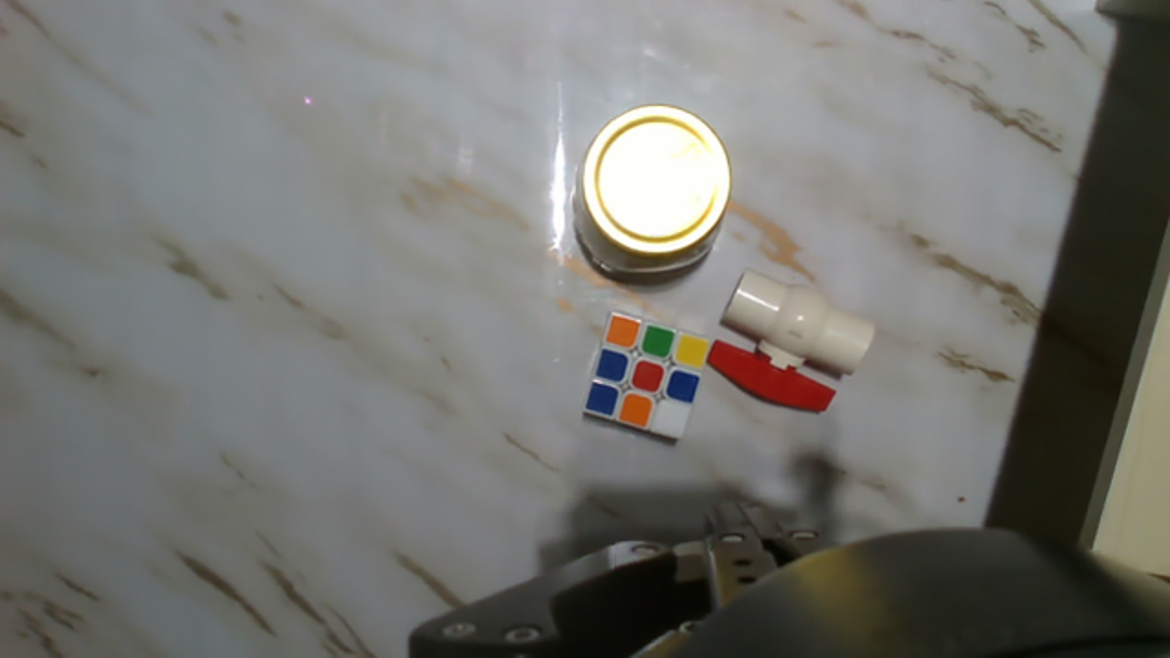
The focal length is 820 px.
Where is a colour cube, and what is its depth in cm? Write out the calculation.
Pixel: (651, 357)
Endpoints: (631, 425), (661, 325)
Apparent span = √((661 - 631)² + (425 - 325)²) = 104 px
True span ≈ 5.4 cm
Depth = focal length × true span / apparent span = 820 × 5.4 / 104 = 42.6 cm
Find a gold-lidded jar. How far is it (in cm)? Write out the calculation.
Pixel: (651, 194)
Endpoints: (652, 106), (652, 273)
Apparent span = 273 - 106 = 167 px
True span ≈ 8.3 cm
Depth = focal length × true span / apparent span = 820 × 8.3 / 167 = 40.8 cm
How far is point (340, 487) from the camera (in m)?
0.480
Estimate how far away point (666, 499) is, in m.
0.480
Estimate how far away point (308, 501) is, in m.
0.480
